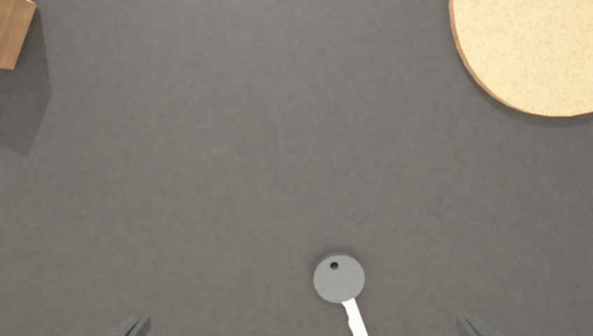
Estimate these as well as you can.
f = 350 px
Operator: Is the key seen at (341, 285) less than 0.22m out from the lens? (Y/N)
Robot: Y
Operator: Say the depth of the point at (117, 96).
Robot: 0.149m
Operator: Along the viewing direction, how far away is the point at (280, 57)?
Robot: 0.148m
Operator: For this image, is the point at (111, 311) less than 0.07m away from the camera? (Y/N)
Robot: N
Operator: depth of the point at (501, 206)
Robot: 0.162m
Operator: How far does the point at (251, 278) lie from the point of view of this shot?
Robot: 0.166m
Operator: So how far away from us is the point at (395, 68) in this picture?
Robot: 0.150m
